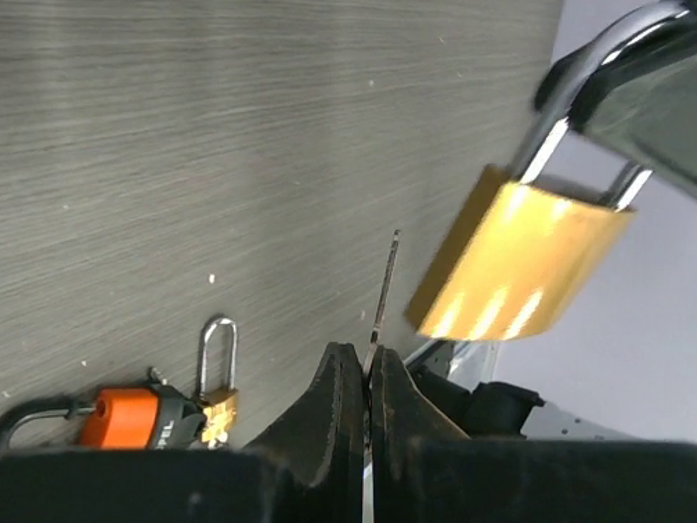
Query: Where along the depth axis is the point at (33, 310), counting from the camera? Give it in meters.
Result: Roughly 0.237 meters from the viewpoint.
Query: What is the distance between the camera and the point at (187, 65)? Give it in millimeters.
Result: The camera is 260 millimeters from the point at (187, 65).
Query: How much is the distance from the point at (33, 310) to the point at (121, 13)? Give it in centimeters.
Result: It's about 12.9 centimeters.
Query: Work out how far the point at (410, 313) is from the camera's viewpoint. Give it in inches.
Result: It's about 6.0 inches away.
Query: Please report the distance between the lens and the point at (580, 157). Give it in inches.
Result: Somewhere near 27.1 inches.
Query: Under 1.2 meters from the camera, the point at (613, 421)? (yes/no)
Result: Yes.
